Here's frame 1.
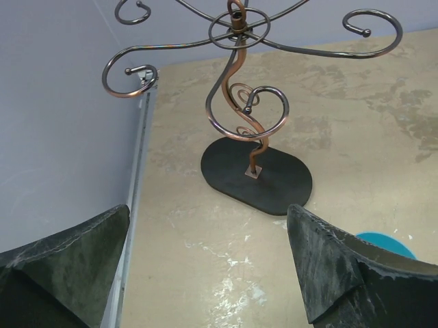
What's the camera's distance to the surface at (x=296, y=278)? 0.428 m.
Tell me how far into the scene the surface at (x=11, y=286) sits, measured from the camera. 0.065 m.
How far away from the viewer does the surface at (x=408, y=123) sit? 0.512 m.
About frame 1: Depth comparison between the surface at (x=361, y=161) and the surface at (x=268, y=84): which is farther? The surface at (x=268, y=84).
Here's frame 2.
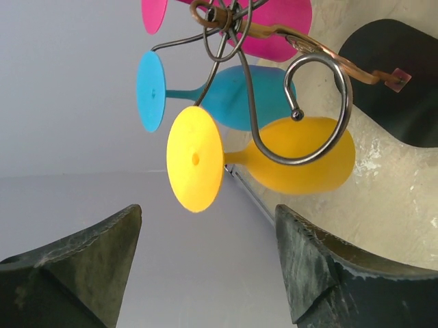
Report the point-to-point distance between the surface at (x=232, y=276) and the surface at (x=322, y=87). 0.394 m.
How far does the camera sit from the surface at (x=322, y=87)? 0.483 m.
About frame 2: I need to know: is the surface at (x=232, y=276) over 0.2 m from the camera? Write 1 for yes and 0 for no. 1
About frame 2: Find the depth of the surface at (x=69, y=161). 0.559 m.
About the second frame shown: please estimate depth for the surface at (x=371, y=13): 0.407 m.
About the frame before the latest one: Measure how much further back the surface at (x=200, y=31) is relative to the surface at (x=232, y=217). 0.135 m.
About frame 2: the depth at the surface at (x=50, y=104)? 0.477 m.
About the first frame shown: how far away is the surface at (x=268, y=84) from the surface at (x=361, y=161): 0.268 m.
